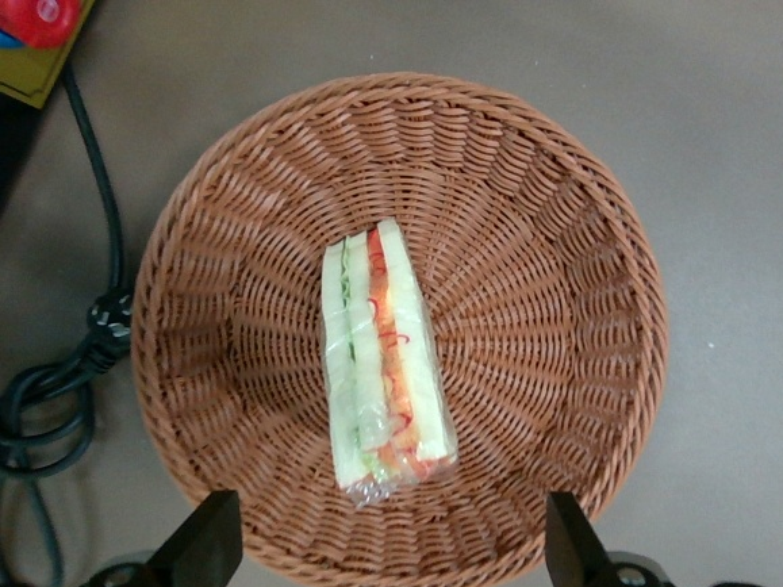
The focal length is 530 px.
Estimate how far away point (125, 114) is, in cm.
32.4
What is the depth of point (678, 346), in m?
0.344
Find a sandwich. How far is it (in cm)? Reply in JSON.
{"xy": [380, 365], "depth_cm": 24.1}
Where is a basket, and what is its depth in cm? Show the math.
Pixel: (541, 203)
Endpoints: (199, 158), (600, 512)
Apparent size = sqrt((600 - 199)^2 + (512 - 158)^2) = 535 px
True size: about 28.9 cm
Depth = focal length * true size / apparent size = 530 * 28.9 / 535 = 28.6 cm
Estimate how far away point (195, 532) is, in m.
0.123
